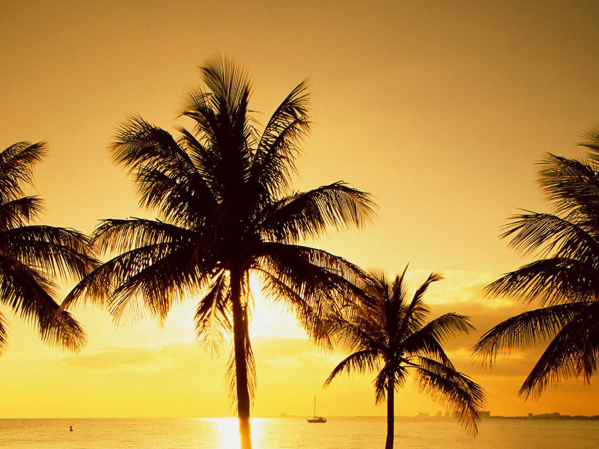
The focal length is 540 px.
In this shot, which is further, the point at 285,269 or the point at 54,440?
the point at 54,440

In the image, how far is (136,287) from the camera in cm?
1252

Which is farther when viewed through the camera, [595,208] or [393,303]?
[393,303]

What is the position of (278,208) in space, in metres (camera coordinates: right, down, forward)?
(-0.54, -0.39, 13.50)

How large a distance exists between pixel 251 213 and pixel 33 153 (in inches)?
253

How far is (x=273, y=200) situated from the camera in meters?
13.8

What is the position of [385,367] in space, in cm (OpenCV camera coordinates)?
(308, 513, 1951)

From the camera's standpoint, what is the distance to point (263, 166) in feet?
44.5

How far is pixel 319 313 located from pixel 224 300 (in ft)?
8.11

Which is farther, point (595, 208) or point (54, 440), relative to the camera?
point (54, 440)

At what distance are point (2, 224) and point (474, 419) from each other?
1528 centimetres

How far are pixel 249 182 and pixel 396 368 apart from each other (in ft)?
32.8

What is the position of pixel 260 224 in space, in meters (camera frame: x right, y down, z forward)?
(-0.98, -0.01, 13.44)

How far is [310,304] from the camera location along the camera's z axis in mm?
13737

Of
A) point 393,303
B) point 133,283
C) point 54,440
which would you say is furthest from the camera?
point 54,440

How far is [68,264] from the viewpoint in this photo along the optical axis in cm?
1415

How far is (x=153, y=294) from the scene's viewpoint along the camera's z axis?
41.4ft

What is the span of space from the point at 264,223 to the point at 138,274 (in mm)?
3254

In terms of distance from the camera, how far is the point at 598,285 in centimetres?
1277

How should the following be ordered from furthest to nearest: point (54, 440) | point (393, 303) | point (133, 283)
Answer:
1. point (54, 440)
2. point (393, 303)
3. point (133, 283)

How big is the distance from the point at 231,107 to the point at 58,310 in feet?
21.1

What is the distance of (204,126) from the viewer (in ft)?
44.9

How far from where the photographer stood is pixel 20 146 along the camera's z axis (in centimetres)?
1447
